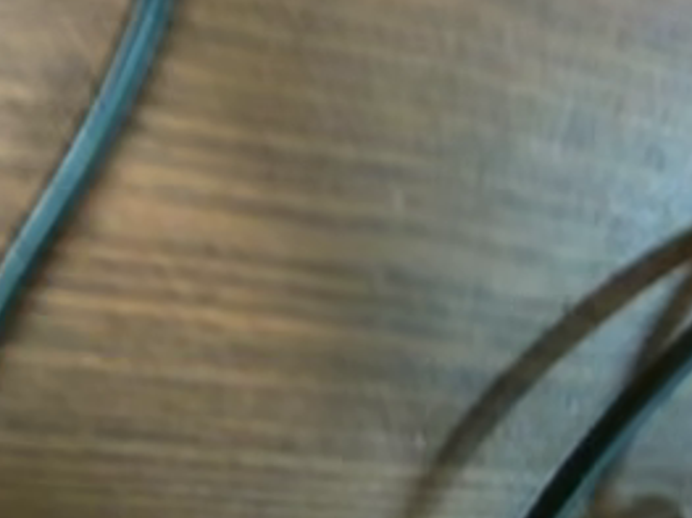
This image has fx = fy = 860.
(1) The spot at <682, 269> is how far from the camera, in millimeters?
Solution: In camera coordinates, the spot at <682, 269> has a depth of 116 millimeters.
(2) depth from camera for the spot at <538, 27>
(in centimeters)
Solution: Measured from the camera, the spot at <538, 27> is 10.0 centimeters away.
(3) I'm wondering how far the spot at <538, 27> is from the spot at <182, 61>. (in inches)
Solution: As the crow flies, the spot at <182, 61> to the spot at <538, 27> is 1.6 inches.
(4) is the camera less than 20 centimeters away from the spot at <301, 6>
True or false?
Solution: true
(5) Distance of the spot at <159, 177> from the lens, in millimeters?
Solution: The camera is separated from the spot at <159, 177> by 91 millimeters.
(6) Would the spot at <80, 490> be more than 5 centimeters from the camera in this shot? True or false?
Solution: true
